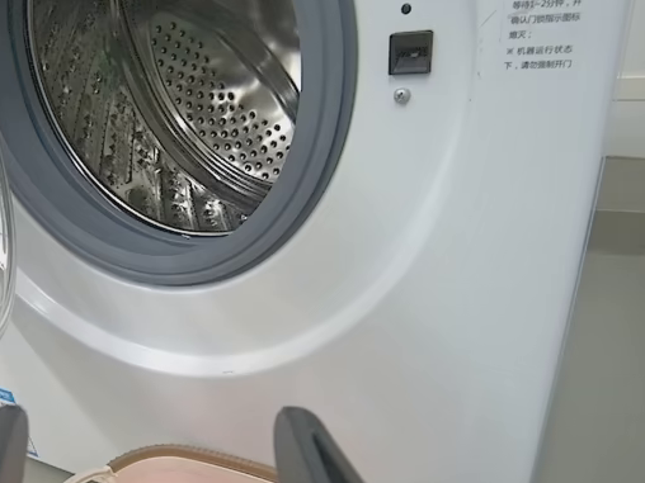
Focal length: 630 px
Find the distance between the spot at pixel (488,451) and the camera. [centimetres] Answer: Looks like 45.9 centimetres.
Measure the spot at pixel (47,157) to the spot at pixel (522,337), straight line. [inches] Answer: Straight line: 16.7 inches.
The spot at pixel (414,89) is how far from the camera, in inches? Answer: About 15.8 inches from the camera.
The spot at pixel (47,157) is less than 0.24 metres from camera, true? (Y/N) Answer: N
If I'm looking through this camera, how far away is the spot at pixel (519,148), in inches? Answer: 14.9 inches from the camera.
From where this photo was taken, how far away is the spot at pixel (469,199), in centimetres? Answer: Close to 39.7 centimetres.
